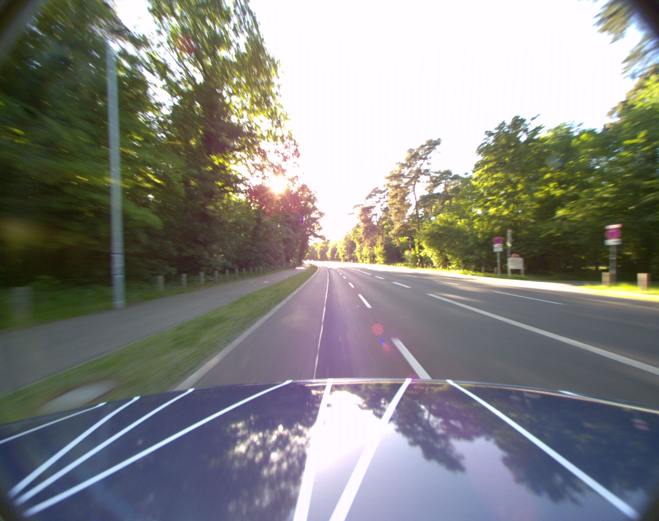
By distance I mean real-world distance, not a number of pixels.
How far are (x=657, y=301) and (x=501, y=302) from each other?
5.66 meters

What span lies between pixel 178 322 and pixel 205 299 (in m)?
3.96

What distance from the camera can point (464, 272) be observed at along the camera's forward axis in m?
25.1

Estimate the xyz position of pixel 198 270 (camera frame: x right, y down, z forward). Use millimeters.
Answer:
(-9308, 535, 16331)

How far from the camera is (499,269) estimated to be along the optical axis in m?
24.1

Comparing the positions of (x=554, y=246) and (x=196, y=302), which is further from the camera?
(x=554, y=246)

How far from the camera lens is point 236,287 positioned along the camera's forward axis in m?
14.3

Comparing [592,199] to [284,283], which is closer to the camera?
[284,283]

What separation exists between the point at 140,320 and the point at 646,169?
34.5 meters

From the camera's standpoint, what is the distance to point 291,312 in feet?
25.2

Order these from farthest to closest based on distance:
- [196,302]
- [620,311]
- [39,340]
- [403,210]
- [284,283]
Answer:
[403,210], [284,283], [196,302], [620,311], [39,340]

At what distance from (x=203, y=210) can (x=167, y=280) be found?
16.2 feet

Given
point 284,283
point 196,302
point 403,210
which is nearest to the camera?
point 196,302

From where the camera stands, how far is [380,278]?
750 inches

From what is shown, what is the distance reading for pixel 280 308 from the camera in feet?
27.9

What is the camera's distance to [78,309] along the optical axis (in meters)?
7.55

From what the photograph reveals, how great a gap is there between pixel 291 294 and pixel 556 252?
21.2 meters

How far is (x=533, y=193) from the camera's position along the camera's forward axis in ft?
62.8

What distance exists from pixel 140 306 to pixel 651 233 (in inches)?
1346

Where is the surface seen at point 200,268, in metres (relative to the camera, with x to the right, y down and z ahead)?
(-8.97, 0.35, 15.92)

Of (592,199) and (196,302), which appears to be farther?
(592,199)

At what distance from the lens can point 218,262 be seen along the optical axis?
18.2m

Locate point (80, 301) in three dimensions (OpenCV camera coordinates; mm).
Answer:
(-8722, 1346, 8050)
